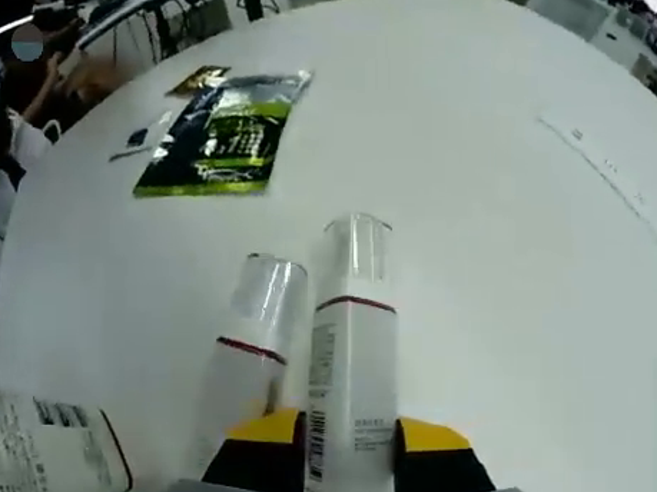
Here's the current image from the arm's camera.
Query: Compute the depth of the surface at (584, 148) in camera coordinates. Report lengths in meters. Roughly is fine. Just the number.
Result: 0.19
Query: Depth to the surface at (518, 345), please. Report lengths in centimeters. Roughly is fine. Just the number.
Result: 12
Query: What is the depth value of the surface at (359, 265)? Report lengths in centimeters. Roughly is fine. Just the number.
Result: 12
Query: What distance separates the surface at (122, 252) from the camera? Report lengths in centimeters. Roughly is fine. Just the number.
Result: 18
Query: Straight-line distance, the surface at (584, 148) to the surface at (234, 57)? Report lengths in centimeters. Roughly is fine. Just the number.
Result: 39
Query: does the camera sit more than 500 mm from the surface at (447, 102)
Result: no
